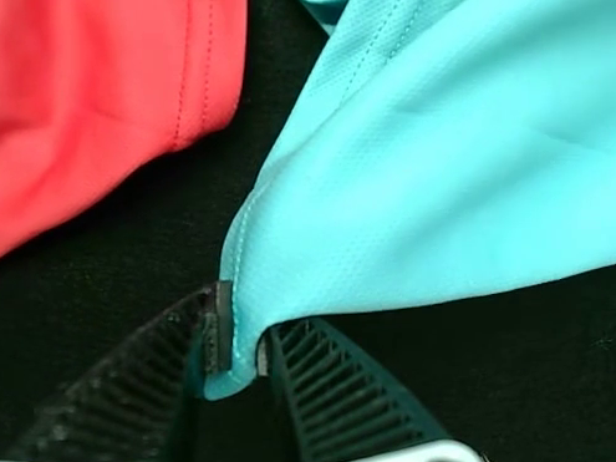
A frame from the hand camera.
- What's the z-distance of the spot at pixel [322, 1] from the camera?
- The depth is 6.6in.
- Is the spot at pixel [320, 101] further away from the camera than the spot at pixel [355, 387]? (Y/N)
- Y
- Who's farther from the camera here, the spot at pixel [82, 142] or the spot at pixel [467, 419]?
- The spot at pixel [467, 419], I'd say.
